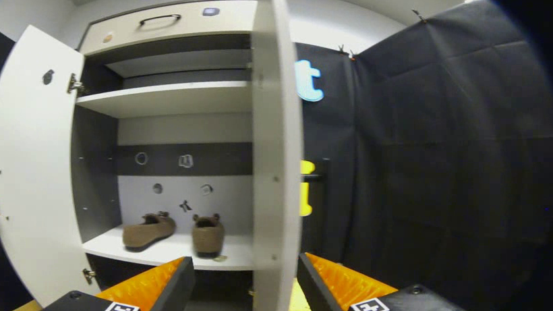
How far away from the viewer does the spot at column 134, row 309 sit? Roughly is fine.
Around 5 cm
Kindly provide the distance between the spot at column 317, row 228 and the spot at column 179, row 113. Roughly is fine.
Around 95 cm
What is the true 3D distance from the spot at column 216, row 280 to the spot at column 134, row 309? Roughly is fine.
Around 67 cm
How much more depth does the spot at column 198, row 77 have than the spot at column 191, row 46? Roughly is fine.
Around 19 cm
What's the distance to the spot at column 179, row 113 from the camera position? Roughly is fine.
Around 67 cm
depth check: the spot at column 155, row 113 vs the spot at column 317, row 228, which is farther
The spot at column 317, row 228
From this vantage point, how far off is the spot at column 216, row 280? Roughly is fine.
Around 58 cm
